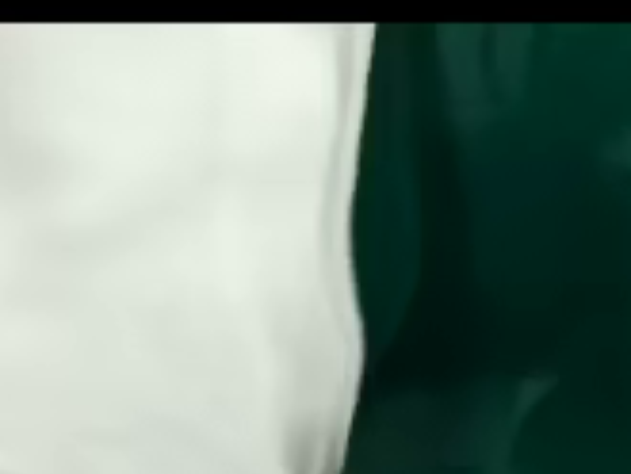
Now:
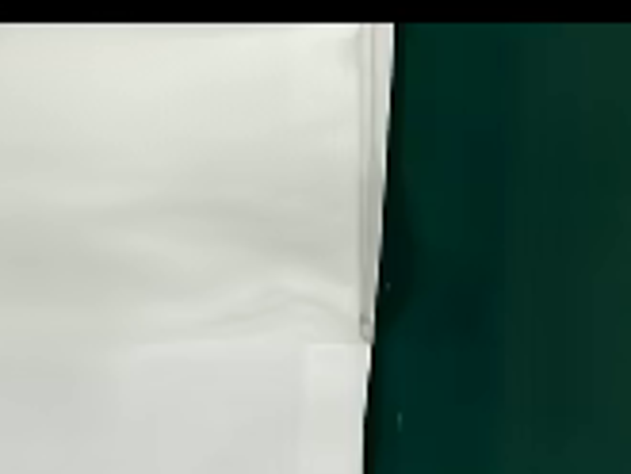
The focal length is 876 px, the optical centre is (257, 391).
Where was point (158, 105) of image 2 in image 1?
out of view
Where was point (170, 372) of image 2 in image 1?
out of view
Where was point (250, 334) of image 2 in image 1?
out of view
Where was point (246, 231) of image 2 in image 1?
out of view
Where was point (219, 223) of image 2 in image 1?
out of view
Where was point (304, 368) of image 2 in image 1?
out of view
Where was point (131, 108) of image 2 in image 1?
out of view
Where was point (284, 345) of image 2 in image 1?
out of view
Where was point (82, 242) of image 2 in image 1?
out of view
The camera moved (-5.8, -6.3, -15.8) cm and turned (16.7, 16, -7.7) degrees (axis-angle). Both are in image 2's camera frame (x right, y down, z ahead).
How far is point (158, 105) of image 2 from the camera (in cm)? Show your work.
In image 1: out of view, so can't triangulate
Depth by eye: about 26.6 cm
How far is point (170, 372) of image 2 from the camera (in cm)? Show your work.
In image 1: out of view, so can't triangulate
Depth by eye: about 29.3 cm
